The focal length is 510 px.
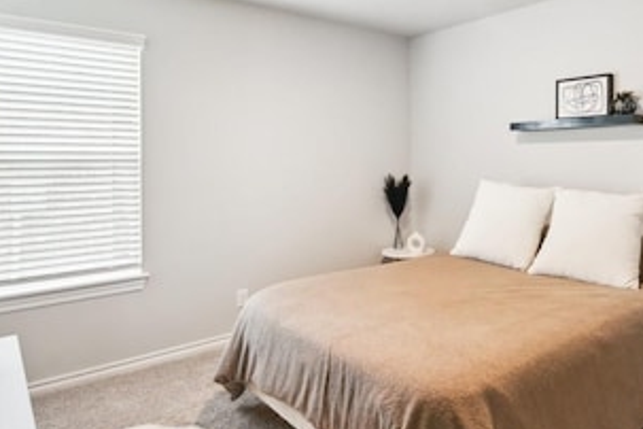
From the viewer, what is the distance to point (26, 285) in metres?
3.18

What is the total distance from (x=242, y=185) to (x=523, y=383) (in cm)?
253

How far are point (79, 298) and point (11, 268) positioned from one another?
0.36m

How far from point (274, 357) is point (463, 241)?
5.05 feet

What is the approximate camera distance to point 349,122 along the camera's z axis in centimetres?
416

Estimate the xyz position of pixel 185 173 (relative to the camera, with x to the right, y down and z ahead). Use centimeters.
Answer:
(-82, -29, 353)

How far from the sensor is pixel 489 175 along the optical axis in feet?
12.4

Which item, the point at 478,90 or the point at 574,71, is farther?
the point at 478,90

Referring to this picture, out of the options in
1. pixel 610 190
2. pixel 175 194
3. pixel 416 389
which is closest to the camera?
pixel 416 389

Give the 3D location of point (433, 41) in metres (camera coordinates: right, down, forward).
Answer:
(0.99, -1.48, 4.16)

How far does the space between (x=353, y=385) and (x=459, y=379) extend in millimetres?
412

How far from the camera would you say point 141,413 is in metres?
2.88

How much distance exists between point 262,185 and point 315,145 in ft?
1.75

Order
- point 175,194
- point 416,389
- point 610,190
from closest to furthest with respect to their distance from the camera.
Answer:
point 416,389 < point 610,190 < point 175,194

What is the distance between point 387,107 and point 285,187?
1.18 meters

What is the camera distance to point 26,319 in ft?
10.4

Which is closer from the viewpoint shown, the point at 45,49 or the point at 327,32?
the point at 45,49

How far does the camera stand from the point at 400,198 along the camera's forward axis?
437cm

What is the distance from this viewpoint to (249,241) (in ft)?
12.5

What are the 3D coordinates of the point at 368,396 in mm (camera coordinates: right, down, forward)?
(179, 591, 1767)

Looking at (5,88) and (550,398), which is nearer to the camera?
(550,398)

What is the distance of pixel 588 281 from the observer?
2509 millimetres

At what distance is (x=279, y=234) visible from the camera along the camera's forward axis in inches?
155
